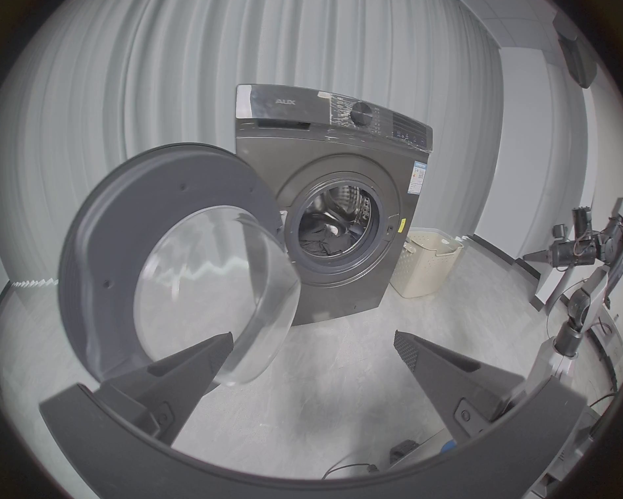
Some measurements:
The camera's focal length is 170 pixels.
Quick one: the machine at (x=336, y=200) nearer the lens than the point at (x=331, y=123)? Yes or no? no
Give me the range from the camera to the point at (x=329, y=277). 24.3 inches
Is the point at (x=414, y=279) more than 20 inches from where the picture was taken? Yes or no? yes
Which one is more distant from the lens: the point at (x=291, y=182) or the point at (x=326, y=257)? the point at (x=326, y=257)
